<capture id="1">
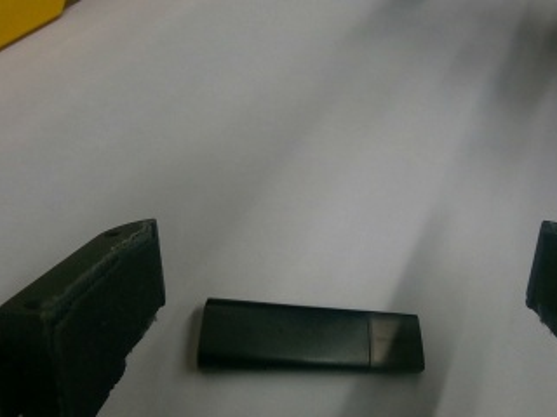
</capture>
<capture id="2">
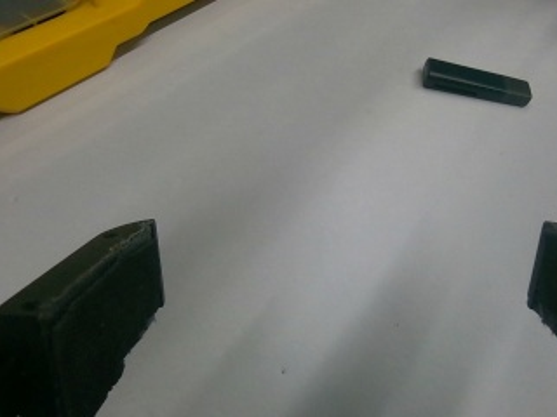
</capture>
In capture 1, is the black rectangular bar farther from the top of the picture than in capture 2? Yes.
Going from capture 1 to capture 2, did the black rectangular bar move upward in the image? Yes.
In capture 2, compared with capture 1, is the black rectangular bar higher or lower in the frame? Higher.
